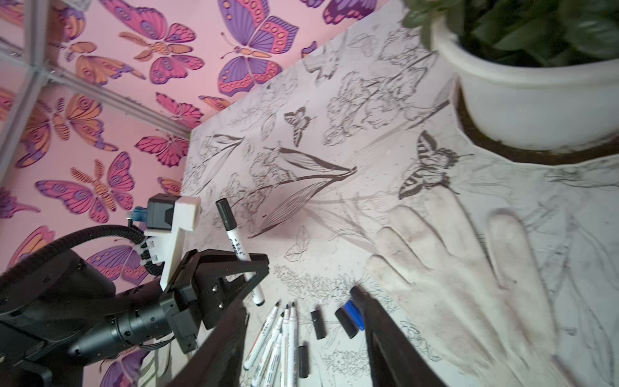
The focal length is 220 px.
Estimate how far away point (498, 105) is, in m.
0.176
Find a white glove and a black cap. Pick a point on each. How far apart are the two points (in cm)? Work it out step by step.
White glove: at (478, 308), depth ~ 21.4 cm
Black cap: at (222, 204), depth ~ 24.6 cm
Gap across the image ~ 28.0 cm
Depth gap = 24.6 - 21.4 = 3.2 cm
Straight-line distance = sqrt(gap across the image**2 + depth gap**2) = sqrt(28.0**2 + 3.2**2) = 28.2 cm
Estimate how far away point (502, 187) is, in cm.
22.8
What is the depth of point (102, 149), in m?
0.656
